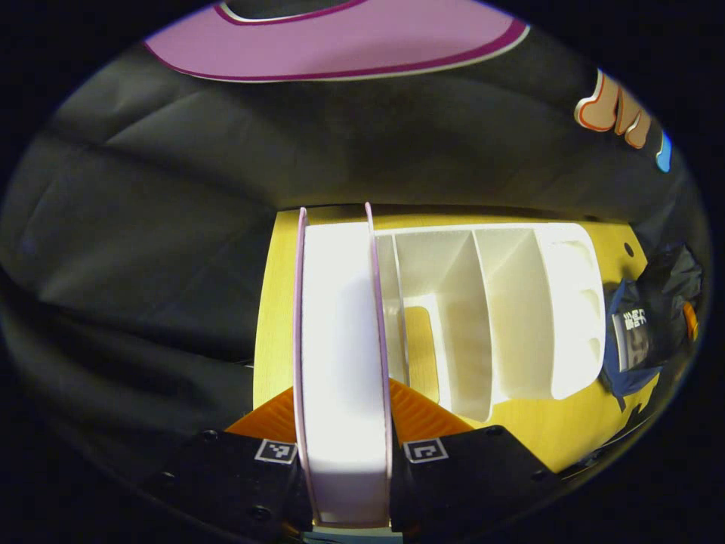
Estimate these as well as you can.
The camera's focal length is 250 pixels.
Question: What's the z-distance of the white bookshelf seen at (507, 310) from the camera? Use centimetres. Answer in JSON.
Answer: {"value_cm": 30.9}

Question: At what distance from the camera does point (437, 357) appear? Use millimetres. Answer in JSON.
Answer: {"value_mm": 326}

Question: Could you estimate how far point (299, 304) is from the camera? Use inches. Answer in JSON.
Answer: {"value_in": 4.5}

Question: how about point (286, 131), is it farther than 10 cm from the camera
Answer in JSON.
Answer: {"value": true}

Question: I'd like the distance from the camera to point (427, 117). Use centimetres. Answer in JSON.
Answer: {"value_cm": 19.5}

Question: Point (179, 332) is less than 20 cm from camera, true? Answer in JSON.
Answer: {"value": false}

